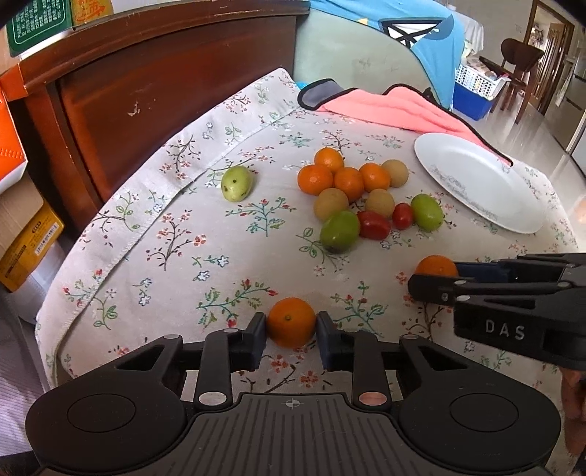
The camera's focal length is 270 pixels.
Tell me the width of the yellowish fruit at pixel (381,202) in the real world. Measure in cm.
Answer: roughly 2.4cm
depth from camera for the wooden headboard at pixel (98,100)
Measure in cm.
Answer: I'd say 16.0cm.
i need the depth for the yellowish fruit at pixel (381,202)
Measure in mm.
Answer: Roughly 219mm from the viewpoint.
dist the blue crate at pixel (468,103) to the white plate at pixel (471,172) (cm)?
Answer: Roughly 162.7cm.
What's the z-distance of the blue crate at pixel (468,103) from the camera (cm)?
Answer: Its depth is about 132.6cm.
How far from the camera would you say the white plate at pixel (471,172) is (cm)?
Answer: Depth: 30.2cm.
